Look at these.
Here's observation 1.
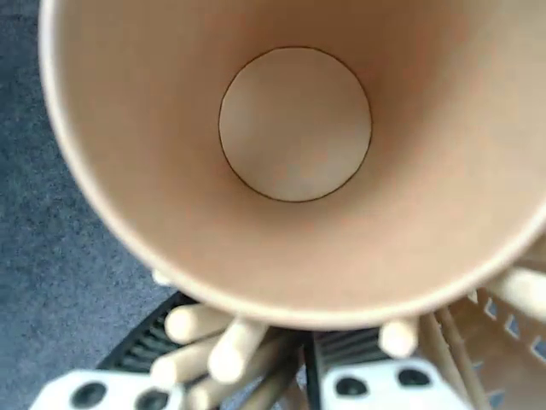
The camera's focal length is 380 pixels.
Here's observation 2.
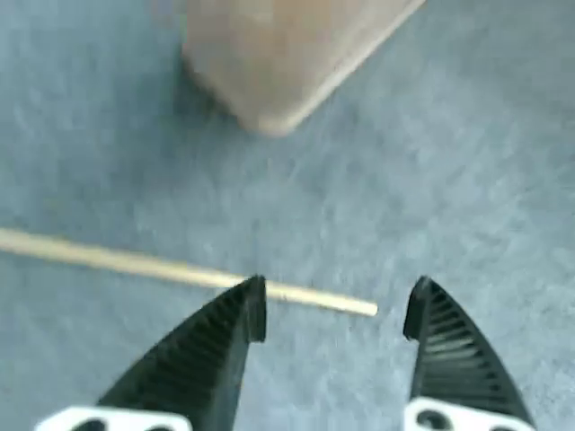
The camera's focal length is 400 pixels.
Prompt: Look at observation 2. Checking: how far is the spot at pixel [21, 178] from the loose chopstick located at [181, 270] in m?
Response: Around 0.084m

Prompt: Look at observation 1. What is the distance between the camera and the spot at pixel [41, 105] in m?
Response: Around 0.254m

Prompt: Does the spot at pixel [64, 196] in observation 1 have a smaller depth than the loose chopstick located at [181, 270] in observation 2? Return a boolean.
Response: False

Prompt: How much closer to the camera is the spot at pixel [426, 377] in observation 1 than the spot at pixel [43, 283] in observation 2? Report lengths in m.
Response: 0.117m

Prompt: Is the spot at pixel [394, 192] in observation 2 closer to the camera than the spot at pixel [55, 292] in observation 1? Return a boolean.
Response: True

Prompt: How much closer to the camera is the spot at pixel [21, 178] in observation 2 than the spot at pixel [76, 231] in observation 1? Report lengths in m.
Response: 0.075m

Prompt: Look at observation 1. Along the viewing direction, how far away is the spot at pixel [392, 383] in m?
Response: Around 0.073m

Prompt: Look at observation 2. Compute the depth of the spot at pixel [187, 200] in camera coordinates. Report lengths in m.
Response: Around 0.201m

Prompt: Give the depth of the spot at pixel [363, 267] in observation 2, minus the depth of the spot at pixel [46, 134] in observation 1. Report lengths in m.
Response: -0.038m

